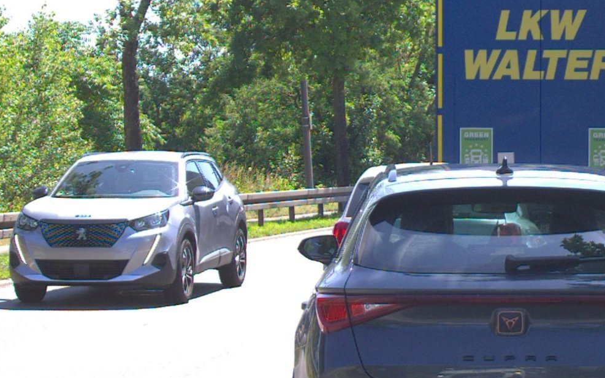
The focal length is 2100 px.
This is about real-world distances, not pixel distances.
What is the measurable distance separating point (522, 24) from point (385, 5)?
21544 mm

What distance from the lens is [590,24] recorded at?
25.0m

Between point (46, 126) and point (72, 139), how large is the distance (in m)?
2.96

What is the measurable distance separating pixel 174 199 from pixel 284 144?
1489 inches

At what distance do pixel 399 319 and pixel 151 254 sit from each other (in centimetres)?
1358

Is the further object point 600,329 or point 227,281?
point 227,281

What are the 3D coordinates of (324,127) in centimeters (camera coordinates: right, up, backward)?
(57, 156, -5385)

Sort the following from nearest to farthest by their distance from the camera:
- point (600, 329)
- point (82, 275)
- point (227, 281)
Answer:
point (600, 329)
point (82, 275)
point (227, 281)

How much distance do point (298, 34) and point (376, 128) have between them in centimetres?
1121

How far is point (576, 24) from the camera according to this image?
82.1 feet

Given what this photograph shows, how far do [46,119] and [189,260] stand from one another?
2250cm

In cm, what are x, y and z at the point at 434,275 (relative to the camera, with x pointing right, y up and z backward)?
(50, -33, -791)

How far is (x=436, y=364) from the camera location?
7758 mm

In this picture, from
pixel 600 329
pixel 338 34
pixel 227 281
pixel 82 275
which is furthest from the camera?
pixel 338 34

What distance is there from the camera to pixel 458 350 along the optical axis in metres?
7.85

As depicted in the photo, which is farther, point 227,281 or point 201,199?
point 227,281

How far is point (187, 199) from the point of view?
21959mm

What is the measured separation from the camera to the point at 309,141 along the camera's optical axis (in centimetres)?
6247

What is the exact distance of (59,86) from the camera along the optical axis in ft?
148

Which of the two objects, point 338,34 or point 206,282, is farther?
point 338,34

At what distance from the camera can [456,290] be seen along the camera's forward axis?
773 cm

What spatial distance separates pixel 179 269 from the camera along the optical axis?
21431 millimetres

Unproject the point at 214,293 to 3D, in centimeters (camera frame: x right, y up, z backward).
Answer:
(-91, -107, -2188)
